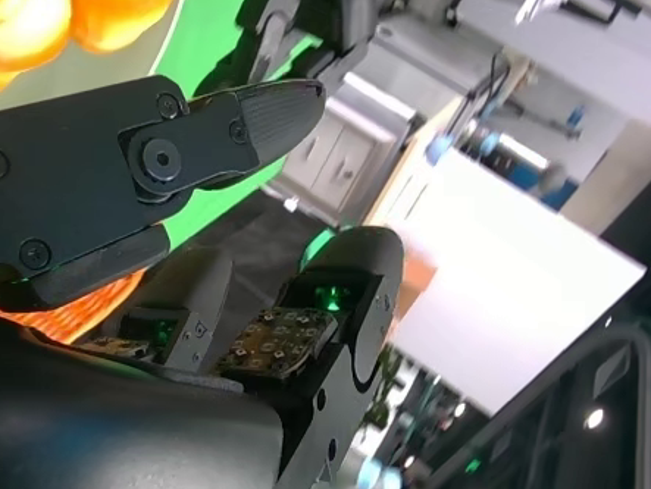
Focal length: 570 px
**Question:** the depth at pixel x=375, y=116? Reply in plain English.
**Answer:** Pixel x=375, y=116 is at a depth of 2.350 m.

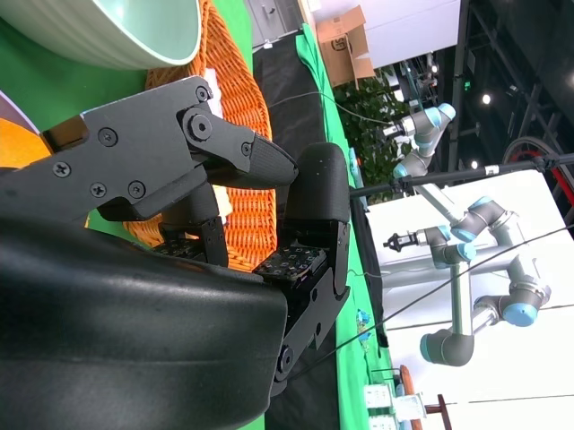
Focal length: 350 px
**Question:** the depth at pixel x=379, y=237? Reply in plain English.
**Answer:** Pixel x=379, y=237 is at a depth of 2.166 m.

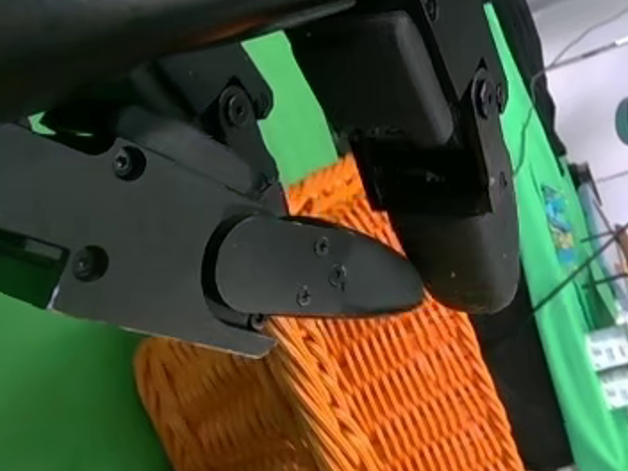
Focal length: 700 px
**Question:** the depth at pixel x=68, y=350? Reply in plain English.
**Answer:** Pixel x=68, y=350 is at a depth of 0.256 m.

